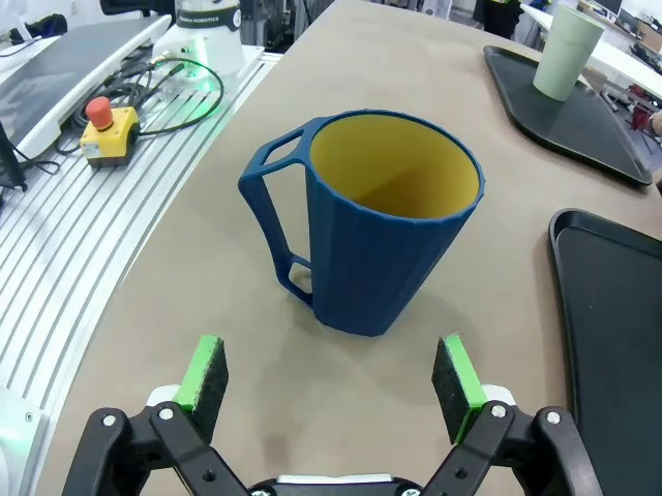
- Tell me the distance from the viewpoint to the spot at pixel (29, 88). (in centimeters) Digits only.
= 56.3
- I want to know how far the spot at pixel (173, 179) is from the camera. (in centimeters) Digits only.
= 50.8
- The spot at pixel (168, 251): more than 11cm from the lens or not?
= yes
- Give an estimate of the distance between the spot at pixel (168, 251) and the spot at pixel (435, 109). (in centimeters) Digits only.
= 34.5
